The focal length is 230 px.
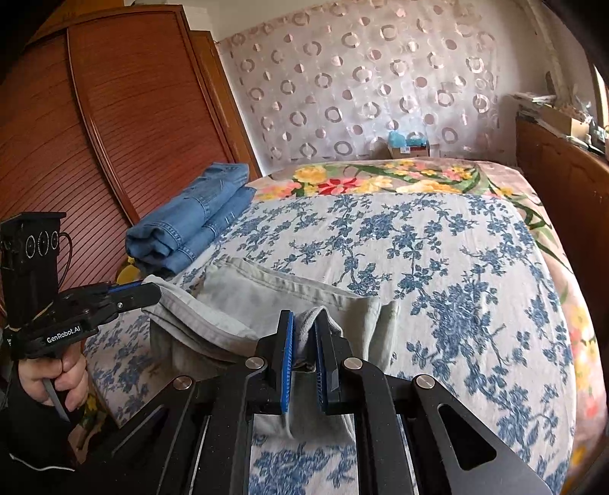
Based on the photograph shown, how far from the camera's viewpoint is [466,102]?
114.5cm

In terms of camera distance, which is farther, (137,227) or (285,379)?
(137,227)

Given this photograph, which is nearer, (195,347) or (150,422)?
(150,422)

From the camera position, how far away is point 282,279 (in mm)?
250

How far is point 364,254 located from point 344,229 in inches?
2.58

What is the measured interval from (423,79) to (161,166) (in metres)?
1.764

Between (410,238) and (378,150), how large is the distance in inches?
69.91

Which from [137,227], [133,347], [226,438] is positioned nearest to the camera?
[226,438]

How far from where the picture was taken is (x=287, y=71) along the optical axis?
1477mm

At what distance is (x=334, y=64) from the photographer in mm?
1336

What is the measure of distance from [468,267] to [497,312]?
2.53 inches

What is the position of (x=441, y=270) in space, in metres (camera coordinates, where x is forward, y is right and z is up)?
(0.224, 0.148, -0.006)

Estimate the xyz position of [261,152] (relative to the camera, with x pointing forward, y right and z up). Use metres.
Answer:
(2.136, -0.384, 1.091)

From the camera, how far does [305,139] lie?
1886mm

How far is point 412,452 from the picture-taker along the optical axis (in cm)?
5.1

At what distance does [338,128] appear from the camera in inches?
67.63

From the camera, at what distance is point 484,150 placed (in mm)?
1307

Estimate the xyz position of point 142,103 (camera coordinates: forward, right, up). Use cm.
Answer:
(65.5, -64.1, 65.6)

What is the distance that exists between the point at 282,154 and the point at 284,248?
199.8 centimetres

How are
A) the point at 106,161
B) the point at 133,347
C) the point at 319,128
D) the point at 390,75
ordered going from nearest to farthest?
1. the point at 133,347
2. the point at 106,161
3. the point at 390,75
4. the point at 319,128

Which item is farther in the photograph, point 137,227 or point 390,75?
point 390,75

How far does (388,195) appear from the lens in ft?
1.217

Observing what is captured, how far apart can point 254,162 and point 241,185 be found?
1.955 meters
